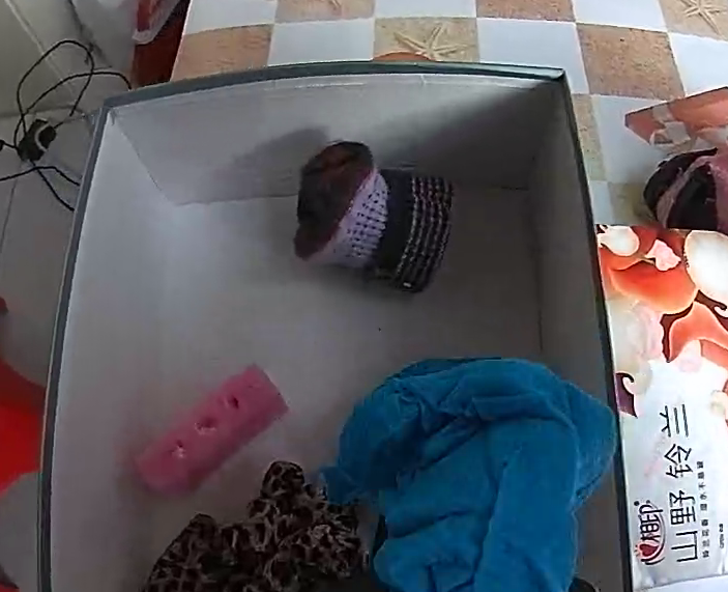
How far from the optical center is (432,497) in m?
0.090

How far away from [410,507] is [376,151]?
0.787 feet

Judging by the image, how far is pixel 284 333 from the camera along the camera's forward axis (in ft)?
1.031

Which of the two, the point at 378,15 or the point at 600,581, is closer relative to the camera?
the point at 600,581

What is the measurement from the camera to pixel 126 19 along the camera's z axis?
94.3 cm

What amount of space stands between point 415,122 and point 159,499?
0.214 metres

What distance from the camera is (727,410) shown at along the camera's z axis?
8.81 inches

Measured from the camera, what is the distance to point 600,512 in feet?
0.662

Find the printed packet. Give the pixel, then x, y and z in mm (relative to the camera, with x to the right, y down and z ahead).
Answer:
(687,478), at (124, 69, 216)

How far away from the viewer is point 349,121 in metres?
0.287

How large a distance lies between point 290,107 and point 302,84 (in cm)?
1.6

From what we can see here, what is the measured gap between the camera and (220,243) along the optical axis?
33.6 centimetres

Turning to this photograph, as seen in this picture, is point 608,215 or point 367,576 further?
point 608,215

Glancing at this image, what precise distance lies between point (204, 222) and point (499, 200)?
6.28 inches

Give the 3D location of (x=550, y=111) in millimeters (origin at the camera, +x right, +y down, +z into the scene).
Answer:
(81, -84, 269)

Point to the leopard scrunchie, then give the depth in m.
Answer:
(252, 562), 0.237 m

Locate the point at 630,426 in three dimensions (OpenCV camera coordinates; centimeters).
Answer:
(10.2, 4.9, 22.6)

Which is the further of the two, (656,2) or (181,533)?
(656,2)

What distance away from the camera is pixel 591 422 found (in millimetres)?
95

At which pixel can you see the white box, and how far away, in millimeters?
(572, 240), 247 millimeters

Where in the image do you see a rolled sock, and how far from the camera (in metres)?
(375, 220), 0.282 metres

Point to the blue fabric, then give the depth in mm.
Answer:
[457, 551], 80 mm

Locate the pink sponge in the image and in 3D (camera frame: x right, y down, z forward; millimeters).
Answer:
[209, 427], at (-66, 54, 262)
